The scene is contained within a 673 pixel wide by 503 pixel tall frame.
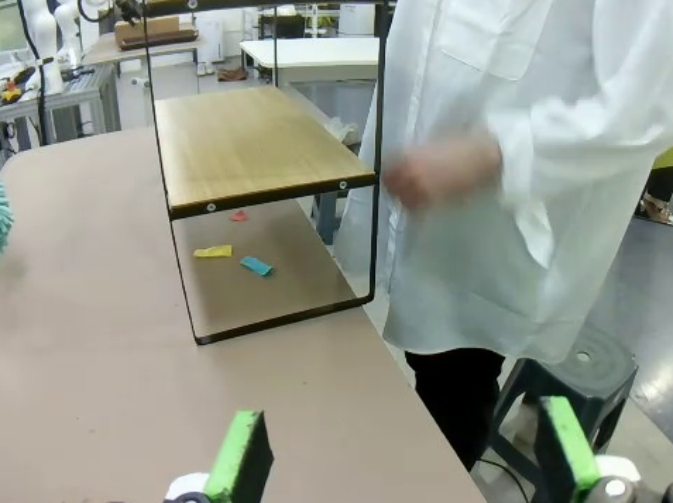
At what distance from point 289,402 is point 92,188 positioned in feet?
2.067

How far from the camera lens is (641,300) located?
1925 millimetres

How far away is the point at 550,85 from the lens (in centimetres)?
48.8

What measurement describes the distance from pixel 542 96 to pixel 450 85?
0.111m

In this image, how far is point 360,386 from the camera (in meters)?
0.476

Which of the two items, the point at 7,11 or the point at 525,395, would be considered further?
the point at 7,11

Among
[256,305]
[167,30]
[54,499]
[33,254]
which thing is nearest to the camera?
[54,499]

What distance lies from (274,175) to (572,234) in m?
0.330

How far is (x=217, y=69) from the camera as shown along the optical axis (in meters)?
5.966

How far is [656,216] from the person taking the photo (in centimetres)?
256.5

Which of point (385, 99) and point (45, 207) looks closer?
point (385, 99)

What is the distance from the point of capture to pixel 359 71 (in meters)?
1.857

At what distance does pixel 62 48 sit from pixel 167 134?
2256 millimetres

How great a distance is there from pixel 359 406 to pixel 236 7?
0.379 meters

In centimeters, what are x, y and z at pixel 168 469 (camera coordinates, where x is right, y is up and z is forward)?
(-14.5, -18.2, 38.8)

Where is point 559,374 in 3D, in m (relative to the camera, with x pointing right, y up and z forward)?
(0.515, -0.285, 1.079)

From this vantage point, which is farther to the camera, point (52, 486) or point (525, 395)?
point (525, 395)

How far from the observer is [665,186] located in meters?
2.610

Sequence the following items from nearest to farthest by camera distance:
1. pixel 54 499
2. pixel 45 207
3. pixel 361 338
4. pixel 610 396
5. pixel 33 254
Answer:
1. pixel 54 499
2. pixel 361 338
3. pixel 33 254
4. pixel 45 207
5. pixel 610 396

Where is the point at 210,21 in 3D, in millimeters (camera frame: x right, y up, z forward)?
(-1543, 2752, 5575)

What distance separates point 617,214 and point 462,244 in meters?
0.193

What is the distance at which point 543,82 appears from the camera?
492 mm

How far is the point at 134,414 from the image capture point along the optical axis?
1.435 ft
